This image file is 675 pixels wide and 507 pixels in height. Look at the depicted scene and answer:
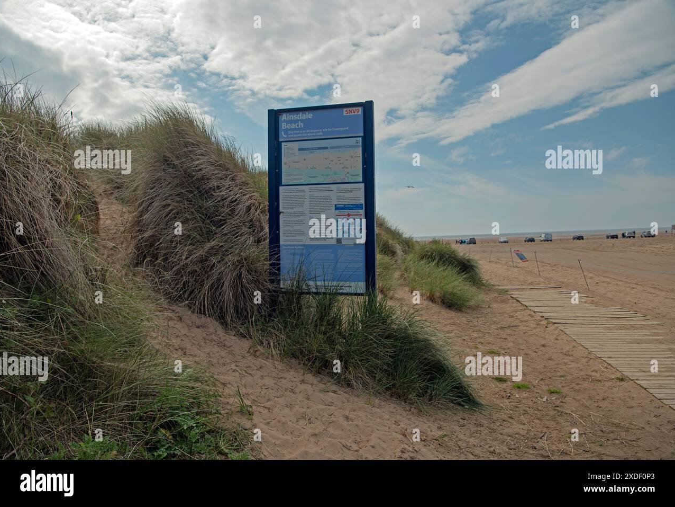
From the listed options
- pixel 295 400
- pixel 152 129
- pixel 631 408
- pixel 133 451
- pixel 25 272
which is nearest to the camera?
pixel 133 451

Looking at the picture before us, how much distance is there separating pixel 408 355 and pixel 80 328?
11.6 ft

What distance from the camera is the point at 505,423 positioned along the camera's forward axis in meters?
4.93

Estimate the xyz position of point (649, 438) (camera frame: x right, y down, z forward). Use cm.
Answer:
(342, 203, 460)

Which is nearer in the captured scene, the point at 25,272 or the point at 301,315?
the point at 25,272

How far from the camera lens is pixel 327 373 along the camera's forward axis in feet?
16.4

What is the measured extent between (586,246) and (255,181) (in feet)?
172

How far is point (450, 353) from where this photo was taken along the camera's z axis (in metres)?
6.21

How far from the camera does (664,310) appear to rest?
11.5 metres

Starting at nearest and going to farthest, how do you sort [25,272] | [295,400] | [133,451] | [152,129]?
[133,451], [25,272], [295,400], [152,129]

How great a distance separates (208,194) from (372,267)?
2648 millimetres

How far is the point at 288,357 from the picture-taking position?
16.8 ft

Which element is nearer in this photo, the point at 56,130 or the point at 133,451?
the point at 133,451

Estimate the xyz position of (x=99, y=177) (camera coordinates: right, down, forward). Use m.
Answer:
(-4.03, -1.29, 7.11)

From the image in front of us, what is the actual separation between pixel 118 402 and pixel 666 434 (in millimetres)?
5617

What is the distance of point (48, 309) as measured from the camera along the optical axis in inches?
131

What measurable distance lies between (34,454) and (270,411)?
1.82 meters

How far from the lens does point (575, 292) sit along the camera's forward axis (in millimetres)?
12766

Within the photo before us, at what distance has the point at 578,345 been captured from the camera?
836 cm

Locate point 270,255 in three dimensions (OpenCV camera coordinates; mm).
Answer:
(-962, 30, 5977)

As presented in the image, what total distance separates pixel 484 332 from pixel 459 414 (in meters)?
4.82

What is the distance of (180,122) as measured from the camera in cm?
672
